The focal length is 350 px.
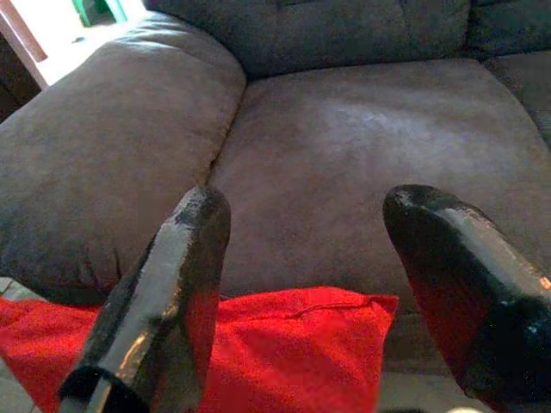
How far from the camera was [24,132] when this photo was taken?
40.2 centimetres

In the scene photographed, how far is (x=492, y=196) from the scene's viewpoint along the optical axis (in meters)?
0.40

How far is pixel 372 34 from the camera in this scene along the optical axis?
0.65 m

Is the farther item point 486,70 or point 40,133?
point 486,70

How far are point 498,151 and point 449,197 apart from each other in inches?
17.26

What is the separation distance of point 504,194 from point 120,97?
50.0cm

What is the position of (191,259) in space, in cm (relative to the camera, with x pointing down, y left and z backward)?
(1.1, 1.6, -6.4)

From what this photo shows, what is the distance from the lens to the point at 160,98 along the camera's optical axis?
48.9cm

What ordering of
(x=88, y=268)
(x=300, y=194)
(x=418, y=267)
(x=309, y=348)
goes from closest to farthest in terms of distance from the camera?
(x=418, y=267)
(x=309, y=348)
(x=88, y=268)
(x=300, y=194)

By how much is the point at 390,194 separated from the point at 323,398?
26.0 centimetres

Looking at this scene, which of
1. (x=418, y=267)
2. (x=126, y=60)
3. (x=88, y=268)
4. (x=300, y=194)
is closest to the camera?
(x=418, y=267)

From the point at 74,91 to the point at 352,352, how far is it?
18.53 inches

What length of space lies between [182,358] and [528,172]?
0.49 metres

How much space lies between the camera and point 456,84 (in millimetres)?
559

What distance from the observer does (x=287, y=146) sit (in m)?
0.50

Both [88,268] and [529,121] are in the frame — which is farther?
[529,121]

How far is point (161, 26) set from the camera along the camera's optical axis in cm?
65.5

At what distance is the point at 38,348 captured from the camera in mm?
313

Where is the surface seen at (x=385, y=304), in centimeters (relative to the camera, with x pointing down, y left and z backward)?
(9.6, -10.2, -31.3)

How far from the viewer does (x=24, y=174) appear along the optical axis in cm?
36.1

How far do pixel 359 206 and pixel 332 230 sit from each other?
44mm

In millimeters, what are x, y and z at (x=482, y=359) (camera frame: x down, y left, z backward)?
(30, -39, -63)

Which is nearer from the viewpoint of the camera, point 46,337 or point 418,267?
point 418,267
